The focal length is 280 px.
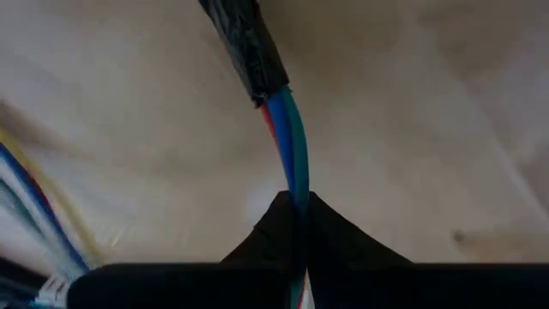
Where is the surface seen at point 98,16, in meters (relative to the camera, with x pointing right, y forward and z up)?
(-0.068, 0.105, 0.054)

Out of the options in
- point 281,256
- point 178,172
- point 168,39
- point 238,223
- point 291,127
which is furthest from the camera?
point 238,223

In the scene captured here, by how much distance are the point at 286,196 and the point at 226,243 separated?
13.2cm

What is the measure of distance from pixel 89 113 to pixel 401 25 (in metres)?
0.15

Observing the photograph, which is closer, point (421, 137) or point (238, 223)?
point (421, 137)

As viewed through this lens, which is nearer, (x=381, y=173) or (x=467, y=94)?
(x=467, y=94)

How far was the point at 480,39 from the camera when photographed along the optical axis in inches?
3.18

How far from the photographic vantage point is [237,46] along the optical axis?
78 millimetres

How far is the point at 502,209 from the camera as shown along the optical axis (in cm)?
12.4

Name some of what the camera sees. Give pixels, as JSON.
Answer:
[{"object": "cables", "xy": [291, 146]}]

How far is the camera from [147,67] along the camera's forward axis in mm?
117

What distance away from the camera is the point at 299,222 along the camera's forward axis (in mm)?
92

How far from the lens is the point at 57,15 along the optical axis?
4.27 inches

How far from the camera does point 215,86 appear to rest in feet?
0.38

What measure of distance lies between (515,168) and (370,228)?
0.07m

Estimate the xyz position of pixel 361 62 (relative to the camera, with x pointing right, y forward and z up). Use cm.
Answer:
(2.9, 9.5, 3.2)

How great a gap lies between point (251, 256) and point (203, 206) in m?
0.13

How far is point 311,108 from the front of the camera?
0.11 m
